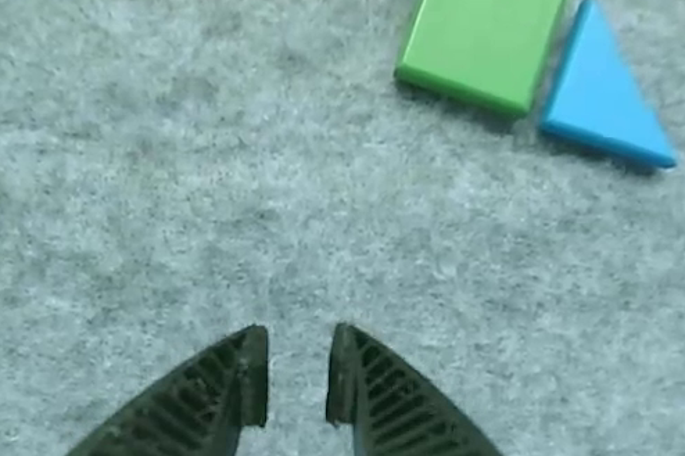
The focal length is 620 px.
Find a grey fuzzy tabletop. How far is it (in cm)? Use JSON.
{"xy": [58, 101], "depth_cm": 16.8}
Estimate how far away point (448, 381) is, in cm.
15.9
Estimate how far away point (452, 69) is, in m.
0.16
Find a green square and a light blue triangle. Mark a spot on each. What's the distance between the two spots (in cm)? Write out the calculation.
Green square: at (483, 28), depth ≈ 16.0 cm
Light blue triangle: at (598, 88), depth ≈ 16.2 cm
Gap in the image plane ≈ 3.4 cm
Depth gap = 16.2 − 16.0 = 0.2 cm
Straight-line distance = √(gap in the image plane² + depth gap²) = √(3.4² + 0.2²) = 3.4 cm
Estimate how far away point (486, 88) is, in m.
0.16
